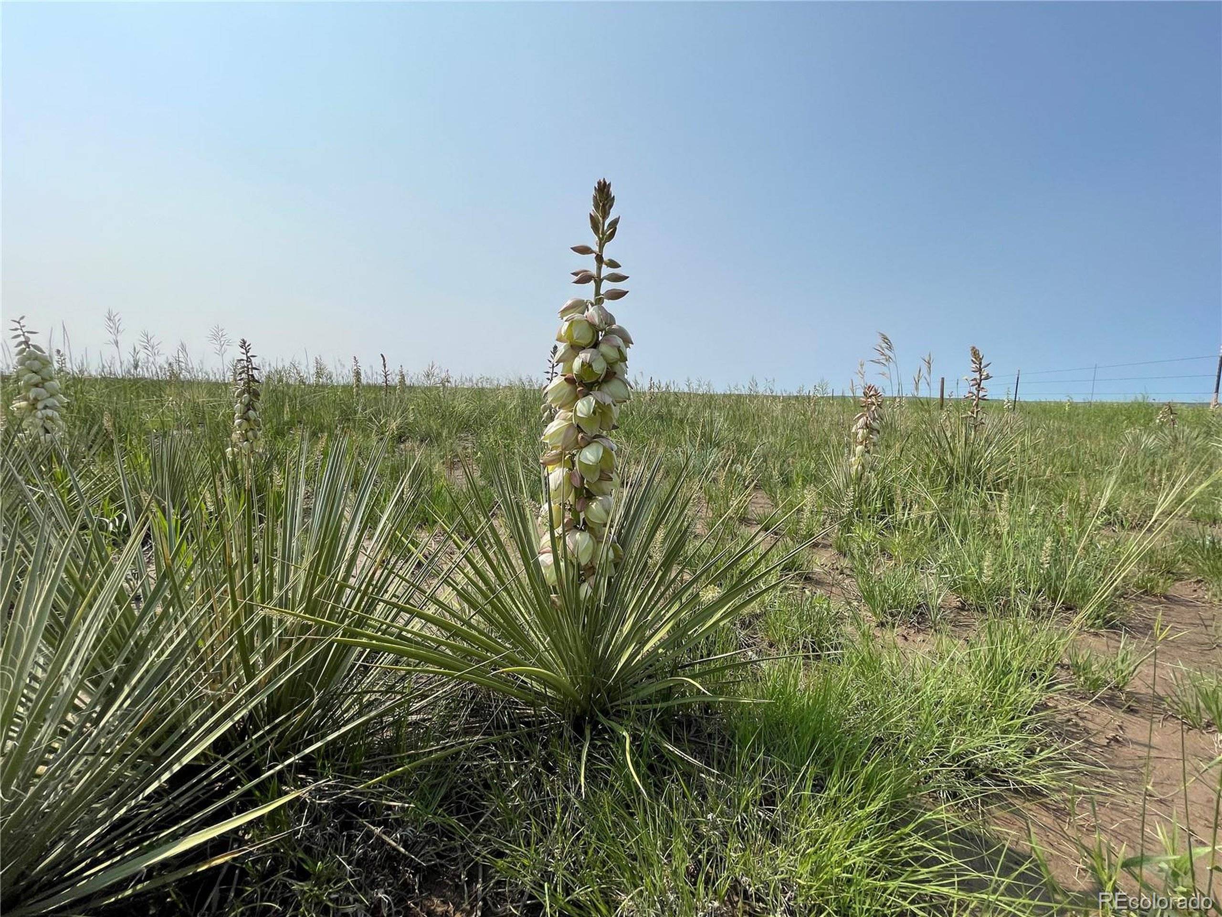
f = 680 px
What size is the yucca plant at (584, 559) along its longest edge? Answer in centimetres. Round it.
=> 78 centimeters
